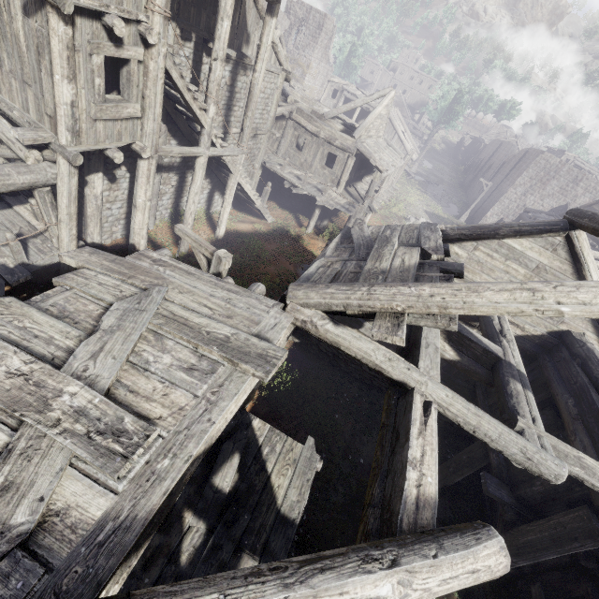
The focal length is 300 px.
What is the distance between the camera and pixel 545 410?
7148 mm

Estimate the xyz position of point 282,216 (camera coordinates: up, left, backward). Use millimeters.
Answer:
(5618, 1174, -20312)

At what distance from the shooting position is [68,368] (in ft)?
9.67

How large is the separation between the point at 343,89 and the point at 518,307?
1490 inches

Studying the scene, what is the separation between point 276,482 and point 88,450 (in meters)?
4.18

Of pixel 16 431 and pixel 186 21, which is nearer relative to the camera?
pixel 16 431

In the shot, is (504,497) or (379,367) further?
(504,497)

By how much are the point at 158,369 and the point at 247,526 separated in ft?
11.7

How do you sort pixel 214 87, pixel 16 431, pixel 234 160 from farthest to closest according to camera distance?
pixel 234 160 > pixel 214 87 > pixel 16 431

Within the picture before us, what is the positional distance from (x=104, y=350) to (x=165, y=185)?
39.6 feet

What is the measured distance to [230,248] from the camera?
1494cm

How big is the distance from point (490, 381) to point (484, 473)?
7.73 ft

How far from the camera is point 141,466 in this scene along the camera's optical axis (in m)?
2.52

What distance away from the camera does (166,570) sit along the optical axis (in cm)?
427

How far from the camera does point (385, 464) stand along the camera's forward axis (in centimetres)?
388

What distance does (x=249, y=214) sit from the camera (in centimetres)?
1909

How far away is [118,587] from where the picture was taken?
2.30m

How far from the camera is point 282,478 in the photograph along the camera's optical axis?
5770 millimetres

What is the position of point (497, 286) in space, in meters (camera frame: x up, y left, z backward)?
(0.16, -2.50, -3.78)

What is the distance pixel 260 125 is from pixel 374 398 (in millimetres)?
15006

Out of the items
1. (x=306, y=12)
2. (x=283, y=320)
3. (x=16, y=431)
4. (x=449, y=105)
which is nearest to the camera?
(x=16, y=431)

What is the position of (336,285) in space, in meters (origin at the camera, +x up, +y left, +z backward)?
(0.21, -0.57, -4.61)

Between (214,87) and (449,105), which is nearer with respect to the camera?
(214,87)
